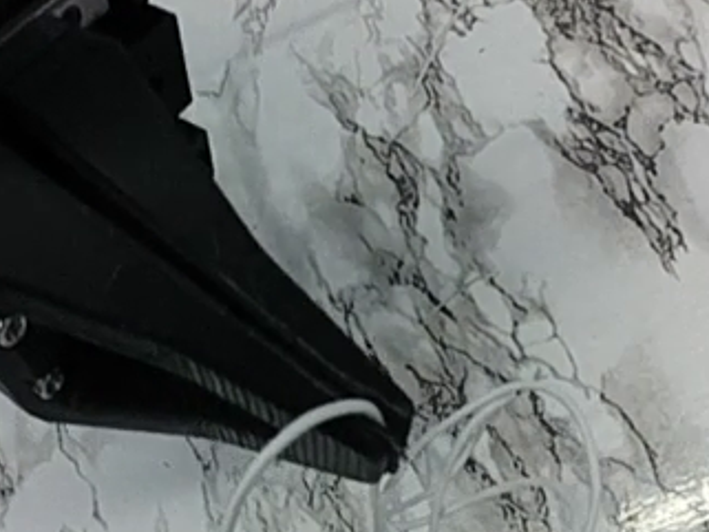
From the camera's point of view, which is nearer: pixel (x=213, y=38) or pixel (x=138, y=179)?
pixel (x=138, y=179)
Depth estimate for pixel (x=469, y=215), please. Report lengths in cm.
about 26.0 centimetres
depth of pixel (x=685, y=171)
Report lengths in cm.
about 24.2 centimetres
Estimate the true distance between pixel (x=685, y=171) and pixel (x=213, y=38). Report lengths in cm.
about 20.6 centimetres
From the camera, how far is pixel (x=705, y=118)? Report lengths in cm.
about 24.6 centimetres
I need to know which of pixel (x=482, y=515) and pixel (x=506, y=135) is farther from the camera.
pixel (x=506, y=135)
